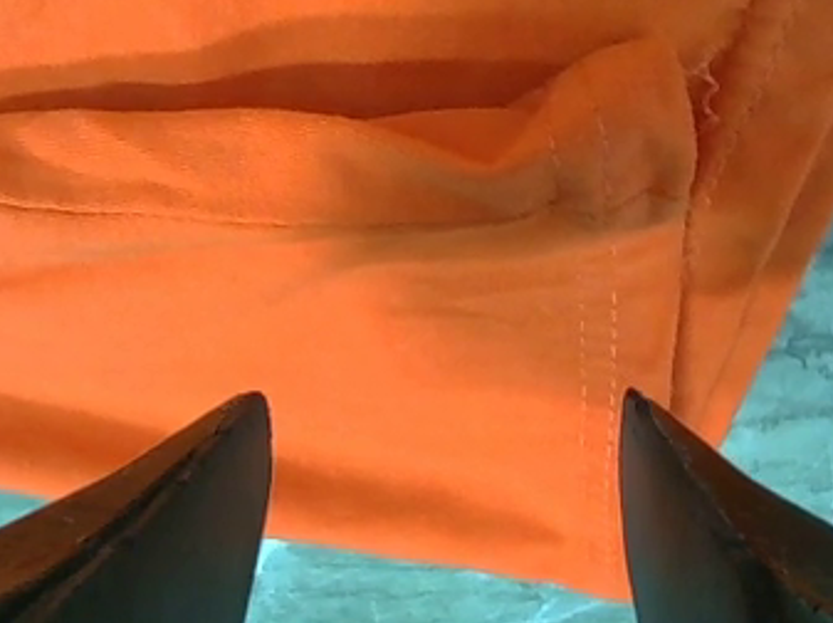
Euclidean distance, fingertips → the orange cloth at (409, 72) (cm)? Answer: That's about 5.2 centimeters.
